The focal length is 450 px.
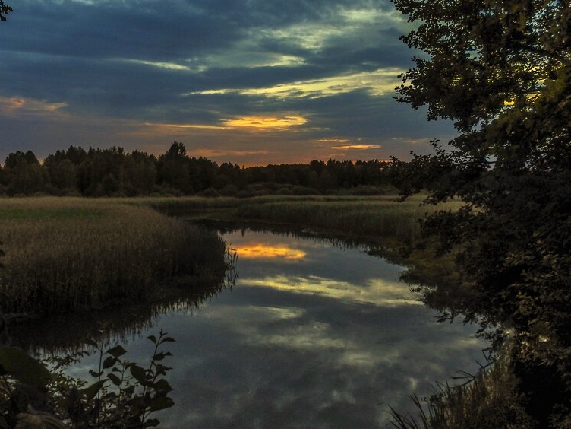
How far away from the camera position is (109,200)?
44532 mm

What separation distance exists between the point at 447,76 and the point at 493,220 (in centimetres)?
293

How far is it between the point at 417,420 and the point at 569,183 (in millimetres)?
3942

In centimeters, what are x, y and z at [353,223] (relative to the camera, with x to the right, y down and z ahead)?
(466, 58, 3131)

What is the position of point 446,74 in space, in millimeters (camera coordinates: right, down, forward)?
(2461, -2137, 6902)

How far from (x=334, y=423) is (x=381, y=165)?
3.89 meters

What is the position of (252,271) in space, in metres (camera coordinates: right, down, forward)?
(-1.32, 2.22, 17.74)

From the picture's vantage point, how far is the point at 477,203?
559 cm

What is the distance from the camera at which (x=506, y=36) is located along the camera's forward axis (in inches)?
152

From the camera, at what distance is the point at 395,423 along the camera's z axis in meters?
6.21

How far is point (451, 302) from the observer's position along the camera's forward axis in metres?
13.1

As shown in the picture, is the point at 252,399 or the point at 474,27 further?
the point at 252,399

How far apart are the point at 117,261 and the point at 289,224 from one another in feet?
88.8

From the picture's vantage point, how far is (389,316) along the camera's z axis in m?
11.7

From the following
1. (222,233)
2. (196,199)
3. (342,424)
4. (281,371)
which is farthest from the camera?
(196,199)

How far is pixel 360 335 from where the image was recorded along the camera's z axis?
10139 millimetres

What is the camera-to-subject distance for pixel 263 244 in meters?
26.4

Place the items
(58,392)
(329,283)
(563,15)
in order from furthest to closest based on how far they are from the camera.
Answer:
(329,283)
(58,392)
(563,15)

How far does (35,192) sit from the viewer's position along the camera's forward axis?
6957 centimetres

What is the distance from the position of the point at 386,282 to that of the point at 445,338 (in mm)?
6010

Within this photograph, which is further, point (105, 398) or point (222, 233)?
point (222, 233)

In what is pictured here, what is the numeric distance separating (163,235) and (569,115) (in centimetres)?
1519

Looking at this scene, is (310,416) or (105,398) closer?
(105,398)
